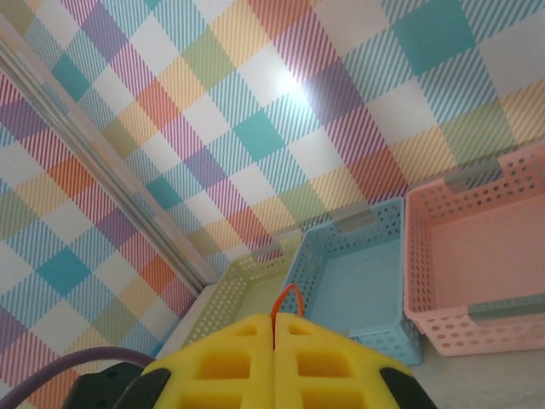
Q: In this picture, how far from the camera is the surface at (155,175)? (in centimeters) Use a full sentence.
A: The camera's distance to the surface at (155,175) comes out to 86.9 centimeters.
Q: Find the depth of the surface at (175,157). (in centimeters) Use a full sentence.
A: The z-distance from the camera to the surface at (175,157) is 80.7 centimeters.
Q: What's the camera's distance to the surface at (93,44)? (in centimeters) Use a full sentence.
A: Along the camera's viewing axis, the surface at (93,44) is 71.8 centimeters out.
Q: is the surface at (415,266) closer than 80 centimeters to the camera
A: Yes
